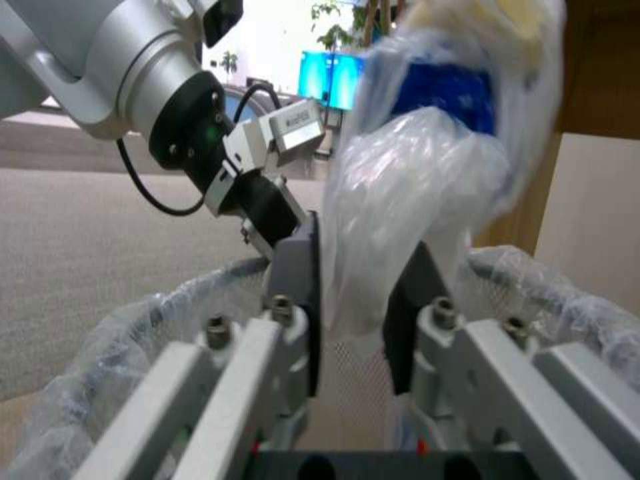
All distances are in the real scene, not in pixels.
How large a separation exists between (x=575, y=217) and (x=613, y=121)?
0.344m

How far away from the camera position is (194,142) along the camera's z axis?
0.712 feet

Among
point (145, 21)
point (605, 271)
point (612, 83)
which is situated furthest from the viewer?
point (605, 271)

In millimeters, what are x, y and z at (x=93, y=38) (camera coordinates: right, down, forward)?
(-143, -94, 201)

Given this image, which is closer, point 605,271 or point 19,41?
point 19,41

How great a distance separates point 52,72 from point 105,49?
41mm

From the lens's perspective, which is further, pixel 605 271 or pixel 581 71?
pixel 605 271

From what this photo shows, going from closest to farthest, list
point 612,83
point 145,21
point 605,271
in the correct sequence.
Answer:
1. point 145,21
2. point 612,83
3. point 605,271

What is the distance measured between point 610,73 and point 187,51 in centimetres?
82.0

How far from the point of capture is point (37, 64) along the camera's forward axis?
0.207 meters

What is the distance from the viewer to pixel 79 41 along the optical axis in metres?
0.202

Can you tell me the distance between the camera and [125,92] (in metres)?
0.207

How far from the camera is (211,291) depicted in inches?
7.46

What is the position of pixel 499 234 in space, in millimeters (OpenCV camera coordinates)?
(348, -5, 633)

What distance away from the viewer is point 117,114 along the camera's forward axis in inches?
8.50

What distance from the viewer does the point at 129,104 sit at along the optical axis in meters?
0.211

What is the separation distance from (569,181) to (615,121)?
0.325 meters

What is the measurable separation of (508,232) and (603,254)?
1.544ft

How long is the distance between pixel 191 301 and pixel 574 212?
111.5 cm

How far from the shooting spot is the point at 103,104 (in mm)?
212

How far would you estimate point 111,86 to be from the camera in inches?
8.12

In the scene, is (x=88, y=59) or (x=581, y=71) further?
(x=581, y=71)

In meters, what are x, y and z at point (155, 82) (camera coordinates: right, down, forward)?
(-0.107, -0.075, 0.206)
